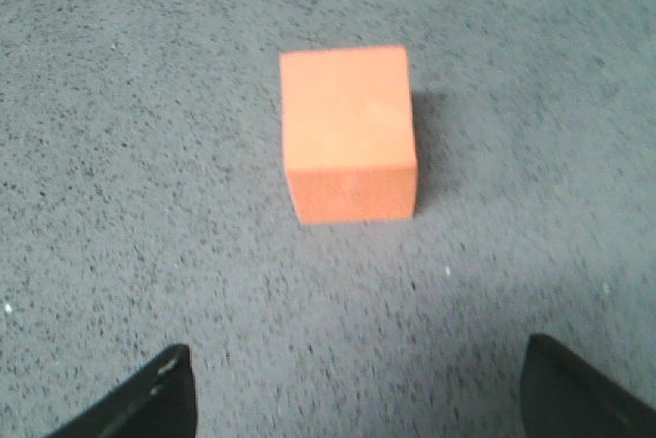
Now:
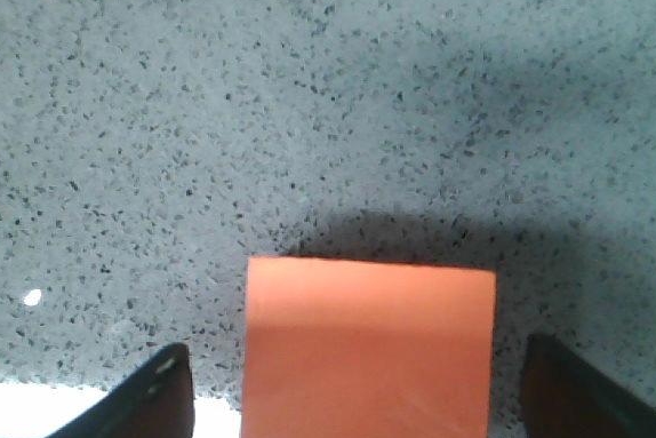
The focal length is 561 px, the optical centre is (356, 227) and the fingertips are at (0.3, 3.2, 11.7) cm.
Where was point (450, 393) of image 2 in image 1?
[390, 100]
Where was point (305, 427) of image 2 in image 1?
[318, 123]
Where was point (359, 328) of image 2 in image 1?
[341, 78]
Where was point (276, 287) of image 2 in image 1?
[296, 66]
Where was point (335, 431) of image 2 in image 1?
[333, 123]
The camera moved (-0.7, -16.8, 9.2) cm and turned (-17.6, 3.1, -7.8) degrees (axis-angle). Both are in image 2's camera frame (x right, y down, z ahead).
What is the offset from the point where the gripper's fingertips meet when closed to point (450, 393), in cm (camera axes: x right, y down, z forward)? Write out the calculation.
In image 1: (390, 100)
Lens distortion: small
Without the rotation = (390, 100) rotated by (17.6, -3.1, 7.8) degrees = (394, -96)
Shift in y = -96 - 393 = -489 px
Pixels from centre = -96 - 227 = -323 px
Depth = (focal length · move down - pixels from centre · move ahead) / shift = (561 · (-16.8) - (-323) · 9.2) / (-489) = (-9424.8 - (-2971.6)) / (-489) = -6453.2 / (-489) = 13.2 cm
Right of the camera = (x - centre x) · depth / focal length = (450 - 356) · 13.2 / 561 = 2.2 cm
Down from the camera = (y - centre y) · depth / focal length = (393 - 227) · 13.2 / 561 = 3.9 cm
From the fingertips = (right, down, depth) - fingertips = (2.2, 3.9, 13.2) - (0.3, 3.2, 11.7) = (1.9, 0.7, 1.5) cm
Between the fingers? maybe
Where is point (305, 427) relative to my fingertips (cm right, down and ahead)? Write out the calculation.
In image 1: (318, 123)
Lens distortion: small
Without the rotation = (318, 123) rotated by (17.6, -3.1, 7.8) degrees = (310, -80)
Shift in y = -80 - 427 = -507 px
Pixels from centre = -80 - 227 = -307 px
Depth = (focal length · move down - pixels from centre · move ahead) / shift = (561 · (-16.8) - (-307) · 9.2) / (-507) = (-9424.8 - (-2824.4)) / (-507) = -6600.4 / (-507) = 13.0 cm
Right of the camera = (x - centre x) · depth / focal length = (305 - 356) · 13.0 / 561 = -1.2 cm
Down from the camera = (y - centre y) · depth / focal length = (427 - 227) · 13.0 / 561 = 4.6 cm
From the fingertips = (right, down, depth) - fingertips = (-1.2, 4.6, 13.0) - (0.3, 3.2, 11.7) = (-1.5, 1.4, 1.3) cm
Between the fingers? maybe
